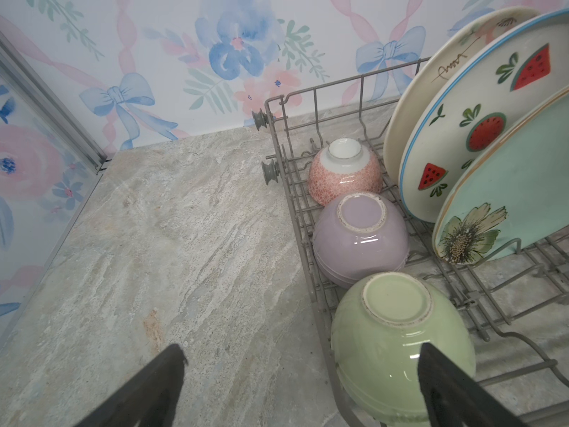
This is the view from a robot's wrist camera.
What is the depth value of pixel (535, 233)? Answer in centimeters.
23.9 centimeters

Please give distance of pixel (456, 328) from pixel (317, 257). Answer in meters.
0.142 meters

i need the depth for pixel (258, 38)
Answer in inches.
18.3 inches

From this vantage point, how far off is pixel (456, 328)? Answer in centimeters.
16.0 centimeters

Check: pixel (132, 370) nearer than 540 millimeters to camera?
yes

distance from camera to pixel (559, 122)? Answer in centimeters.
17.0 centimeters

